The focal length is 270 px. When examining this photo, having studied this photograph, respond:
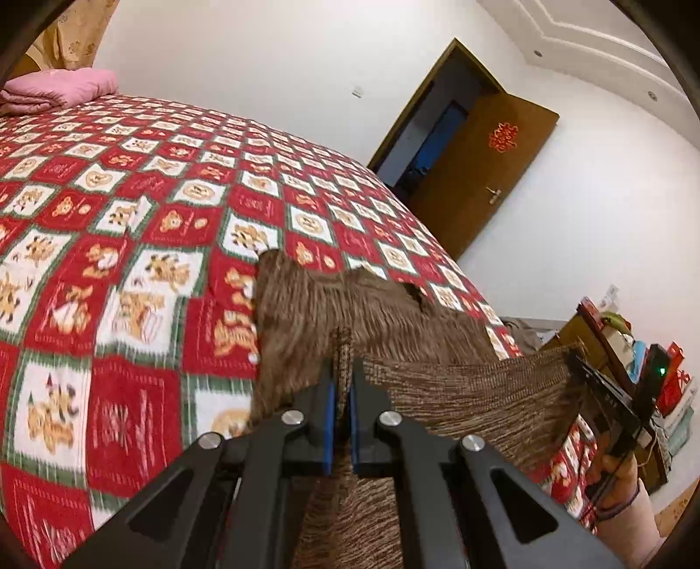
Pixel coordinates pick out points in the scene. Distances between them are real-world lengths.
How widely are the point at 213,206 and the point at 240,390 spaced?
0.273 metres

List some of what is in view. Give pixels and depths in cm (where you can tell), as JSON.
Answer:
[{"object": "cluttered dresser", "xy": [612, 341]}, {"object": "brown knitted sweater", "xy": [376, 315], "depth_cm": 32.7}, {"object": "red patchwork bedspread", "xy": [131, 227], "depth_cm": 24.0}]

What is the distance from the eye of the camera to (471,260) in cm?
229.4

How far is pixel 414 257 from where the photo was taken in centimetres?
59.3

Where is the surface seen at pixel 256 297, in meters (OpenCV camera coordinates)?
(-0.084, -0.001, 0.256)

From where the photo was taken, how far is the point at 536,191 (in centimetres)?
171.8

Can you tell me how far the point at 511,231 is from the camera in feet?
6.362

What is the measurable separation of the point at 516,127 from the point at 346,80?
161.3cm

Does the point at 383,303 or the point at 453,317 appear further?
the point at 453,317

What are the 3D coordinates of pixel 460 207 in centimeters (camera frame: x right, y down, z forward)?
(115.5, -88.1, 230.9)

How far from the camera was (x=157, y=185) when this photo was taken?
31.8 cm

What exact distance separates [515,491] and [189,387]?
197 mm

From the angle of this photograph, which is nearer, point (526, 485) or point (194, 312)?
point (526, 485)

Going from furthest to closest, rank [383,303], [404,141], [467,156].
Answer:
[404,141]
[467,156]
[383,303]

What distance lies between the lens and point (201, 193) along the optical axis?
351 millimetres

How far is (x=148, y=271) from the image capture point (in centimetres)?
21.6

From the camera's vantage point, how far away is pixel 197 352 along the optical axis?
0.188 m

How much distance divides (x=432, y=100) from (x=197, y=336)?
462.6 cm
